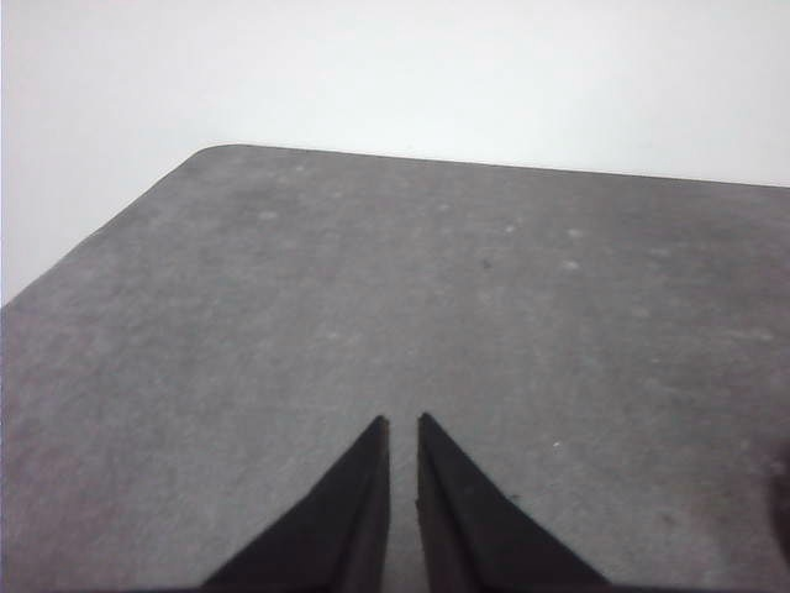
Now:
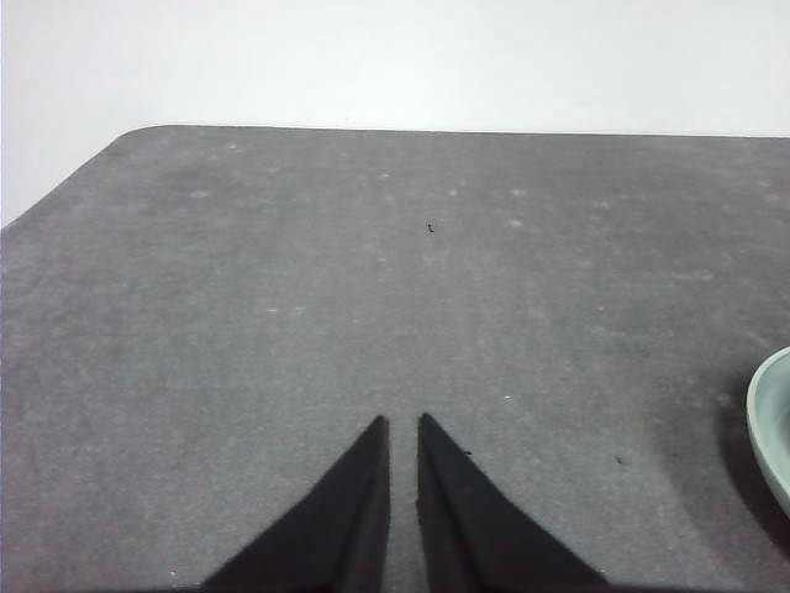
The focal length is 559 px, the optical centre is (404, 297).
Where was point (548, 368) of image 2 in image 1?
[599, 418]
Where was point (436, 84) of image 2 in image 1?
[500, 120]
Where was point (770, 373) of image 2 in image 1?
out of view
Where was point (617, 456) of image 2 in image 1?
[666, 515]
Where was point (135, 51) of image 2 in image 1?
[217, 74]
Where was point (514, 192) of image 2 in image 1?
[571, 232]
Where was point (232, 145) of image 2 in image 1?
[300, 168]
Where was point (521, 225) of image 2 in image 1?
[577, 267]
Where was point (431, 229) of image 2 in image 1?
[487, 265]
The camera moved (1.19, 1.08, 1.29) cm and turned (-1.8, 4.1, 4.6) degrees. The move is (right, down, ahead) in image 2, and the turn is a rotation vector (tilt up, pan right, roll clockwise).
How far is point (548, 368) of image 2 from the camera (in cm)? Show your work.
Same point in image 1: (599, 418)
Lens distortion: small
With the camera's turn undone = (599, 418) rotated by (1.8, -4.1, -4.6) degrees = (562, 383)
Parallax in y = 383 - 368 = 15 px
Pixels from centre = 383 - 297 = 86 px
Depth = (focal length * move down - pixels from centre * move ahead) / parallax = (559 * 1.08 - 86 * 1.29) / 15 = (603.72 - 110.94) / 15 = 492.78 / 15 = 32.9 cm
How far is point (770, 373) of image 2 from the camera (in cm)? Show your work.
Same point in image 1: out of view, so can't triangulate
Estimated depth: about 29.5 cm
